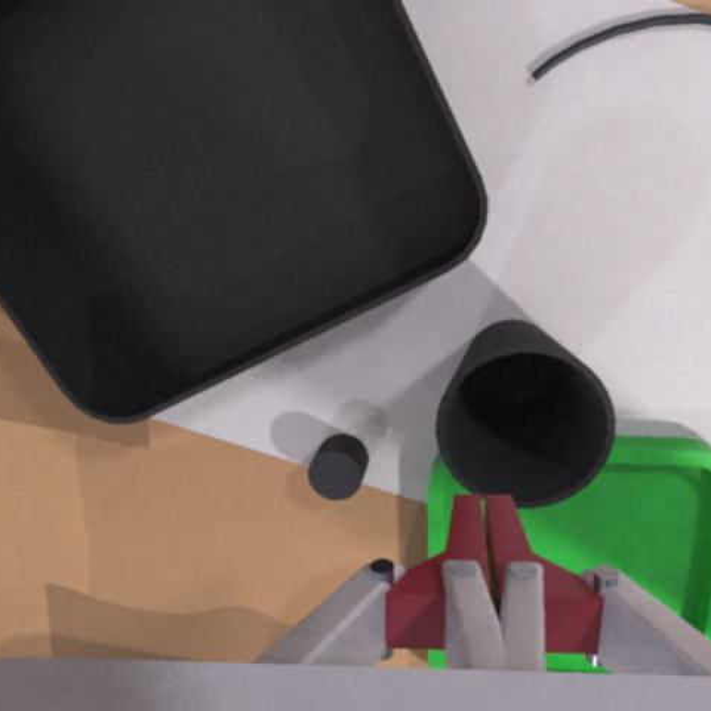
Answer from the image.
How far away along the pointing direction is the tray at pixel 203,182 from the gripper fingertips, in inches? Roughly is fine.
Still 6 in.
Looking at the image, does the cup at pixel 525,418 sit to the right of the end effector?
yes
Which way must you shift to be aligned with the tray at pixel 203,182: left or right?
Left, judging by the image.
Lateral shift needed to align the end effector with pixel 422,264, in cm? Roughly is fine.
Something like 2 cm left.
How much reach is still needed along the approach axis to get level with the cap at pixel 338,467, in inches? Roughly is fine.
Roughly 6 in ahead of the tips.
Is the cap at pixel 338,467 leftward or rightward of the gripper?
That's left.
